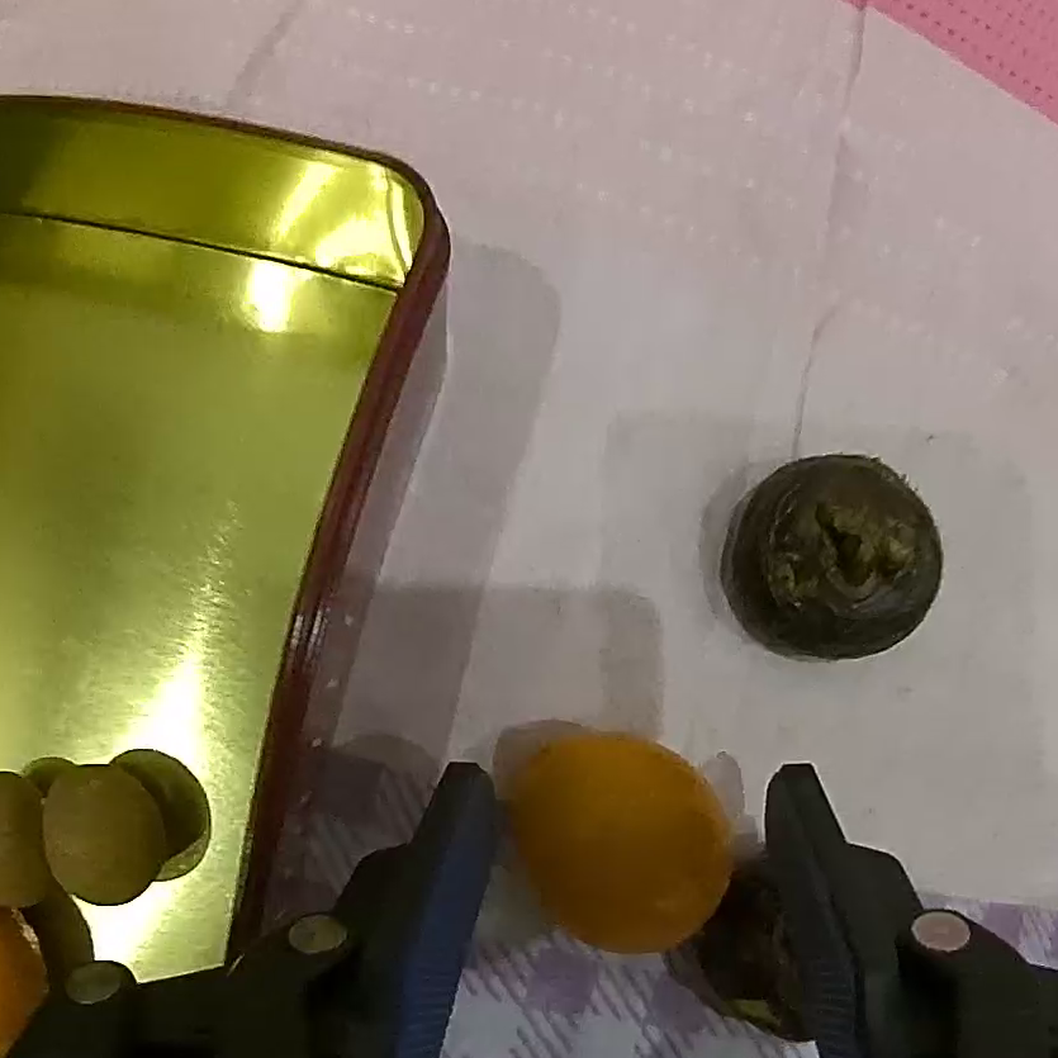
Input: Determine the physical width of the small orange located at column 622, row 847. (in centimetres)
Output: 3.4 centimetres
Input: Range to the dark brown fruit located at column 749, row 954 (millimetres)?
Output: 130 millimetres
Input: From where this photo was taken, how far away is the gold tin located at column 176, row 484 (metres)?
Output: 0.133 metres
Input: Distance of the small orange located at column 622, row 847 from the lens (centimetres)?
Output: 11.8 centimetres
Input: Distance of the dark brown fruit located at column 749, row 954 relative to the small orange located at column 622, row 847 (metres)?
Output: 0.037 metres
